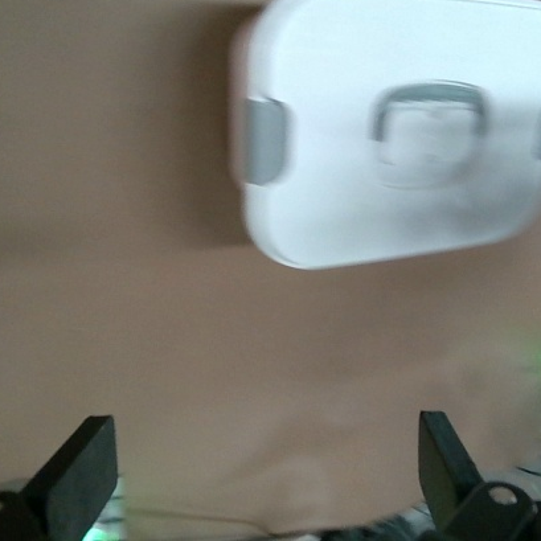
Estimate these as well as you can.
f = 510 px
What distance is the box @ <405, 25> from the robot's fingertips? 354 mm
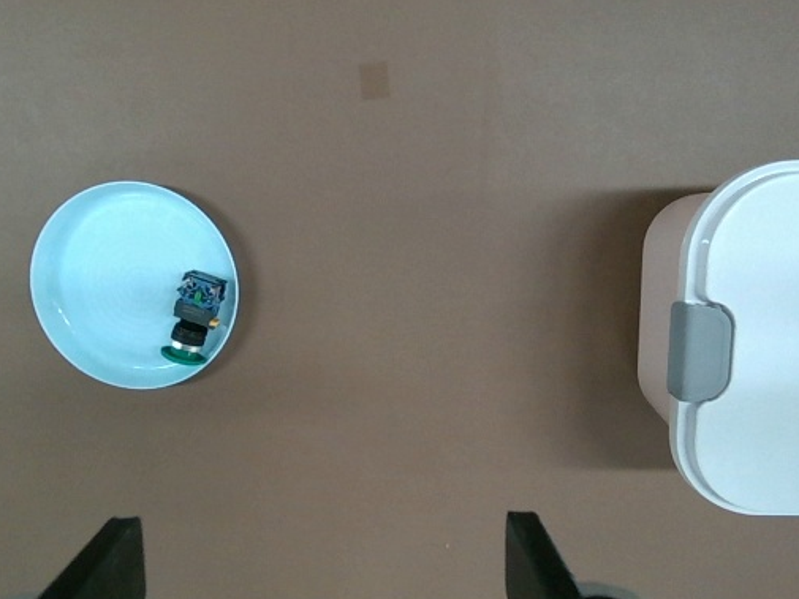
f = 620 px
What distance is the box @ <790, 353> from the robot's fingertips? 362 mm
